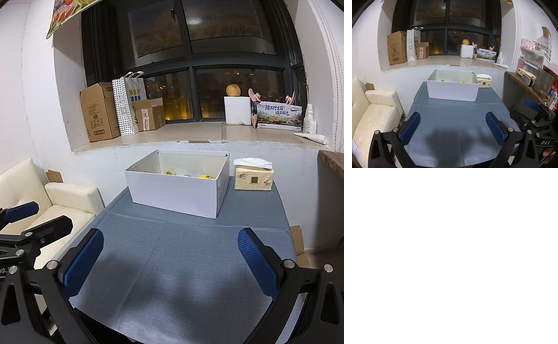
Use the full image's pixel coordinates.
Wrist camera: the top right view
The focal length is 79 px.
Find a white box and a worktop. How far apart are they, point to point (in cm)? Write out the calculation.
White box: at (453, 90), depth ≈ 43.0 cm
Worktop: at (455, 122), depth ≈ 33.4 cm
Difference across the image ≈ 14.3 cm
Depth difference = 43.0 - 33.4 = 9.6 cm
Total distance = sqrt(difference across the image^2 + depth difference^2) = sqrt(14.3^2 + 9.6^2) = 17.2 cm
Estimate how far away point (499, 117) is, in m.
0.35
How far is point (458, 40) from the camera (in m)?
1.02
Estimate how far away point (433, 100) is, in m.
0.46
